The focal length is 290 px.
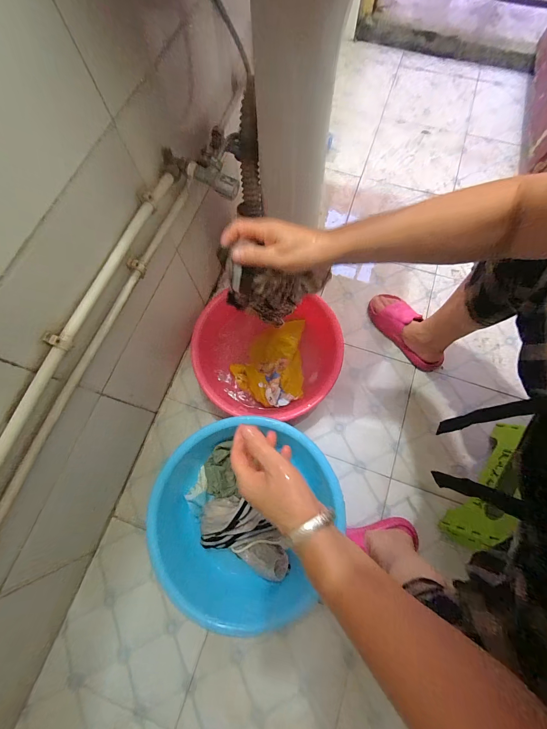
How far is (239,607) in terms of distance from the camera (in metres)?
0.538

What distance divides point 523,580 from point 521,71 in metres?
1.654

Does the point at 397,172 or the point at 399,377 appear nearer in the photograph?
the point at 399,377

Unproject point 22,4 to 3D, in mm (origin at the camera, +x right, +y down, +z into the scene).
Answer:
(-253, -364, 292)

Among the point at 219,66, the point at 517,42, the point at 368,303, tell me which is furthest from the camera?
the point at 517,42

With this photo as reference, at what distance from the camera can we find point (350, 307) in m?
0.839

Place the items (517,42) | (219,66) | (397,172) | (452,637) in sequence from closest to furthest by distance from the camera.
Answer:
(452,637), (219,66), (397,172), (517,42)

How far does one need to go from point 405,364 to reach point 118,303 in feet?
2.256

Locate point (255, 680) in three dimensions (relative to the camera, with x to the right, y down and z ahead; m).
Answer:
(-0.039, 0.670, 0.613)

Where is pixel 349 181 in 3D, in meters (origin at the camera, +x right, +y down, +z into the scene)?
(0.246, -0.595, 0.941)

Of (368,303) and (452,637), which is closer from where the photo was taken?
(452,637)

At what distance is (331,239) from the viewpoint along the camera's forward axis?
335mm

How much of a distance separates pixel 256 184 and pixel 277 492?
56.5cm

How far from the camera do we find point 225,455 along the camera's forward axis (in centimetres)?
68.1

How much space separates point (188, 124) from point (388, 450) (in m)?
0.850

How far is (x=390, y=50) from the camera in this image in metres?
1.117

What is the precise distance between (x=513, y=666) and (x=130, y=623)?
705mm

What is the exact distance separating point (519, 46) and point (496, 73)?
0.411 ft

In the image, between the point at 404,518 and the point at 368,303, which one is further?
the point at 368,303

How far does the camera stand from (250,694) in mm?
601

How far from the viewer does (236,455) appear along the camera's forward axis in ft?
1.055

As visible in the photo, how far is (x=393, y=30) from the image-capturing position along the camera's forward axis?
1.104 metres

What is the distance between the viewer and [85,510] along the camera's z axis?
0.642 meters
